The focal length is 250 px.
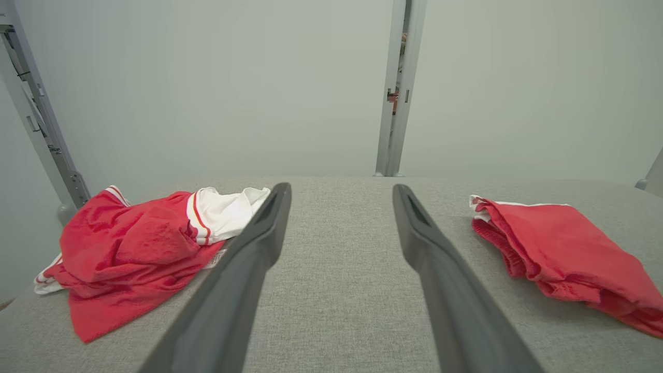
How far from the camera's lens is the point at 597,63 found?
689 millimetres

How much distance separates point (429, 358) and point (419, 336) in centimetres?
1.8

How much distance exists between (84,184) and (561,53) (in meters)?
1.514

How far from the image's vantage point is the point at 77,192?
2.643 feet

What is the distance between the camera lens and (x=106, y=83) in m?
0.668

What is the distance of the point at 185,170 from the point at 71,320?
2.113 feet

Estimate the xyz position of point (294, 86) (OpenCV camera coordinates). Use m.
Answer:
(-0.100, -0.255, 0.696)

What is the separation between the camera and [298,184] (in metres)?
0.462

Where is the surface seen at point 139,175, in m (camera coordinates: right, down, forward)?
(-0.617, -0.008, 0.799)

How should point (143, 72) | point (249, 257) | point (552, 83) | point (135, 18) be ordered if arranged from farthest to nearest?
point (552, 83)
point (143, 72)
point (135, 18)
point (249, 257)

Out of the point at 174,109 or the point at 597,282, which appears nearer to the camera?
the point at 597,282

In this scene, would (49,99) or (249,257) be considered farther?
(49,99)

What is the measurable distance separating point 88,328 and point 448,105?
840mm

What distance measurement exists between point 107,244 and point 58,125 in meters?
0.811

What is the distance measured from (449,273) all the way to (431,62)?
2.441ft

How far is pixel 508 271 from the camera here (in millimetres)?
273

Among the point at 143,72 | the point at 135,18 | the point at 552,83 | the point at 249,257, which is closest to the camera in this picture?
the point at 249,257

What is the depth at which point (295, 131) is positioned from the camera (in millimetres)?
753

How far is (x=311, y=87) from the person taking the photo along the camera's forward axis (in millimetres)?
699

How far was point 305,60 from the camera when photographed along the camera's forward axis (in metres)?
0.668

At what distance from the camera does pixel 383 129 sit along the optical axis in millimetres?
763

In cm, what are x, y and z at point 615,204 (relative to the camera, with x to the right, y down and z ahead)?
(51.5, 4.7, 43.2)

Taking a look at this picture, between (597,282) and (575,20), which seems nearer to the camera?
(597,282)
